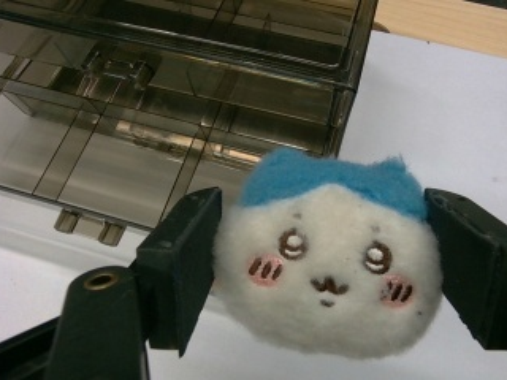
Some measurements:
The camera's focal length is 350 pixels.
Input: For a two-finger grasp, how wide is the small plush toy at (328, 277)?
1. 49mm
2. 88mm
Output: 1
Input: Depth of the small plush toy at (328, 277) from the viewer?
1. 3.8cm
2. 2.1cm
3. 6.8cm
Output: 3
